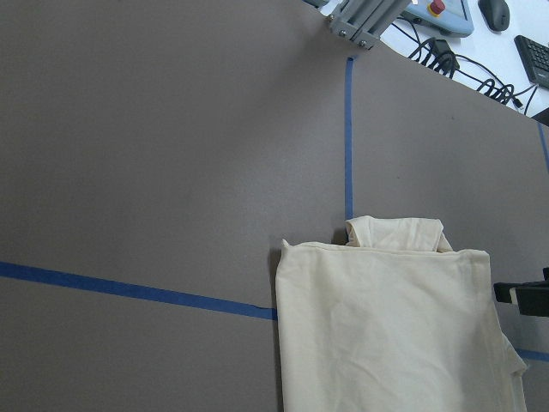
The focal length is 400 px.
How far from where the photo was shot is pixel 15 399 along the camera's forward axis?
25.4 centimetres

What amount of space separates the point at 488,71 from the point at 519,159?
1.187ft

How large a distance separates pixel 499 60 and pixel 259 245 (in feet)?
2.844

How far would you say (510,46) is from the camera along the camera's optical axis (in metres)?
0.983

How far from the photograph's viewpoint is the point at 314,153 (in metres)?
0.437

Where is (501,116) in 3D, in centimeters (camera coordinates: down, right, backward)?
(-14.7, 36.1, -63.6)

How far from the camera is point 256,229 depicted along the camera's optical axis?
1.221 ft

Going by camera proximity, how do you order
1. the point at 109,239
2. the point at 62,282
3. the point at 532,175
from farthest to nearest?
the point at 532,175 > the point at 109,239 > the point at 62,282

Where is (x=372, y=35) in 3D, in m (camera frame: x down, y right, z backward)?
(-0.227, 0.128, -0.524)

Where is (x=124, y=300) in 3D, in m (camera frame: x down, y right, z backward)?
(0.070, -0.114, -0.302)

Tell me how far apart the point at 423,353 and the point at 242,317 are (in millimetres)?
191

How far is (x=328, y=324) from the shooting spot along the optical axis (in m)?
0.358

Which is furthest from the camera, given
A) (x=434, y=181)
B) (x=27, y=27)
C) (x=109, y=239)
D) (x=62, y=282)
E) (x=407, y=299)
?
(x=434, y=181)

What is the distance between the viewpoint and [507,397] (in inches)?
16.84

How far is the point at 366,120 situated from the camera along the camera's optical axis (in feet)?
1.618

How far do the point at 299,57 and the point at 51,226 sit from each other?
13.03 inches

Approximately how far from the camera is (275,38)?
0.473 m

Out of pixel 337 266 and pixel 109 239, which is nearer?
pixel 109 239

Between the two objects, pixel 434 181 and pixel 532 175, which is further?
pixel 532 175

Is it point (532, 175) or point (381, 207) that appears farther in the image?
point (532, 175)

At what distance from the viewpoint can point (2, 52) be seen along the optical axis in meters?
0.328

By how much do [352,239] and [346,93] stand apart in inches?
7.68

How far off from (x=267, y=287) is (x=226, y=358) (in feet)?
0.229
